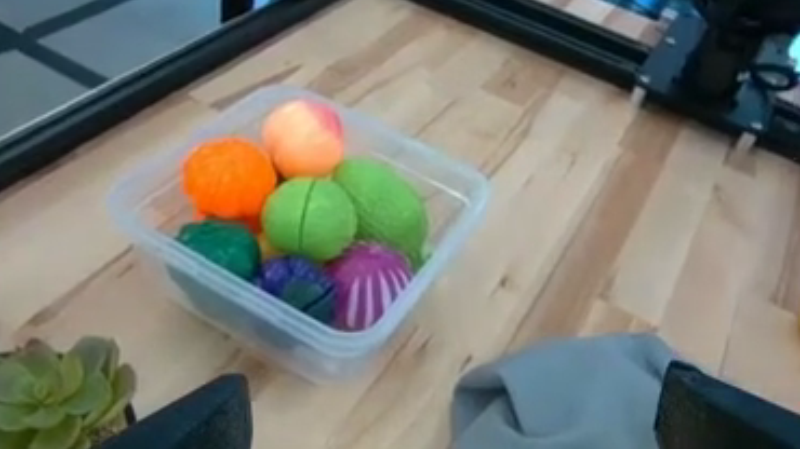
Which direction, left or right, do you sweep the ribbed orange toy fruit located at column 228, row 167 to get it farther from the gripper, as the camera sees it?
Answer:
left
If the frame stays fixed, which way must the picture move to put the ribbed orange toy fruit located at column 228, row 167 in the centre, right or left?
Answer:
right
